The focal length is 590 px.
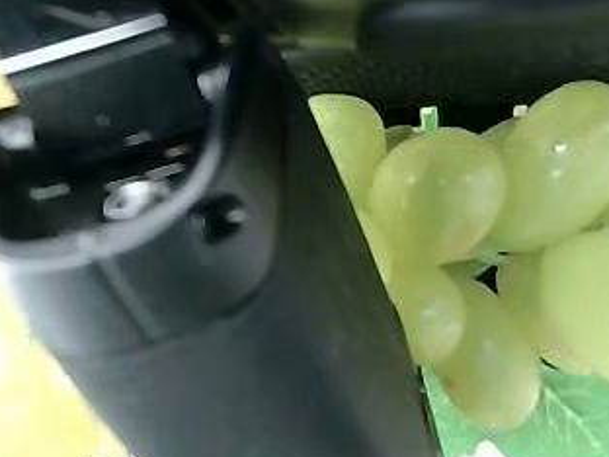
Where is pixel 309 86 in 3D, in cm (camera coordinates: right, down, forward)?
(0.1, -2.3, 9.8)

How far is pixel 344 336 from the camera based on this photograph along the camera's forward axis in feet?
0.220

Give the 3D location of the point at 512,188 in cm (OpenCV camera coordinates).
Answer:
(3.6, -0.7, 9.8)

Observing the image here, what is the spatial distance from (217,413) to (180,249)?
0.020 metres

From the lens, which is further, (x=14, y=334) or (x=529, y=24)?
(x=14, y=334)

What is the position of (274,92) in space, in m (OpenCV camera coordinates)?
(-0.003, -0.014, 0.064)

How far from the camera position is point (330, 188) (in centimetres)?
7.0

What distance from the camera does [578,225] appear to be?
98mm

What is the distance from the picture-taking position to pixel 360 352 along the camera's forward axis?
7.0 centimetres

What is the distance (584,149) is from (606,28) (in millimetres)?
24

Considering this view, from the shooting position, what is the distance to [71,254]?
55mm

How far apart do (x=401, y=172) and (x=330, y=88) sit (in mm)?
18

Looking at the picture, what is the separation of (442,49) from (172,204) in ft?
0.143

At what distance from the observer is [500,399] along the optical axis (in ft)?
0.331

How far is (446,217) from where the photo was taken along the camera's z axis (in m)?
0.096

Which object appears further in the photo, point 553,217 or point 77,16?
point 553,217

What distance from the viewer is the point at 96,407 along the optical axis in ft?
0.211

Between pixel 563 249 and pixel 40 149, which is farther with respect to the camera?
pixel 563 249

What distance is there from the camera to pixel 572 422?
0.507ft

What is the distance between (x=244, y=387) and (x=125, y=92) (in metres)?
0.031
